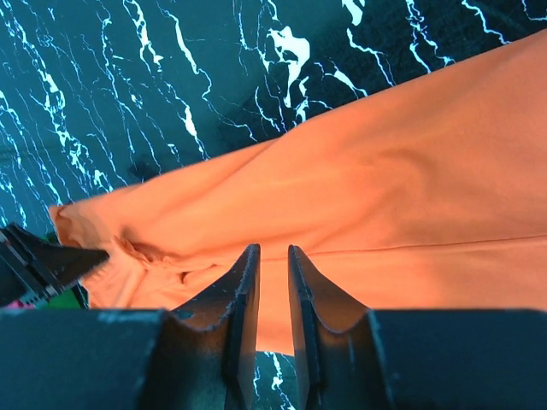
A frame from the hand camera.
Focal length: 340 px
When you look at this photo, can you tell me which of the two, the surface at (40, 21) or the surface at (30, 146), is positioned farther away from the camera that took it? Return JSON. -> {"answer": "surface at (30, 146)"}
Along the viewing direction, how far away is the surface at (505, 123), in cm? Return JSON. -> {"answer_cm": 18.8}
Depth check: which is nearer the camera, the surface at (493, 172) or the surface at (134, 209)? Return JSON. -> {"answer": "surface at (493, 172)"}
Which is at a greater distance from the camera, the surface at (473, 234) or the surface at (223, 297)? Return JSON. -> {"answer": "surface at (473, 234)"}
